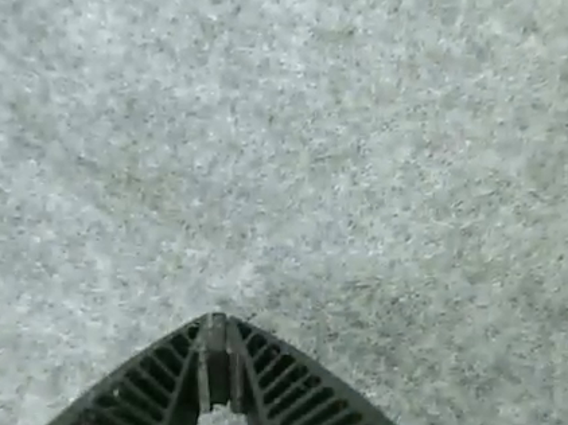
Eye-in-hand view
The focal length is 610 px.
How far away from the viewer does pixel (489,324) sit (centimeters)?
~14.8 cm
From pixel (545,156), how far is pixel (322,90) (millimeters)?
~56 mm
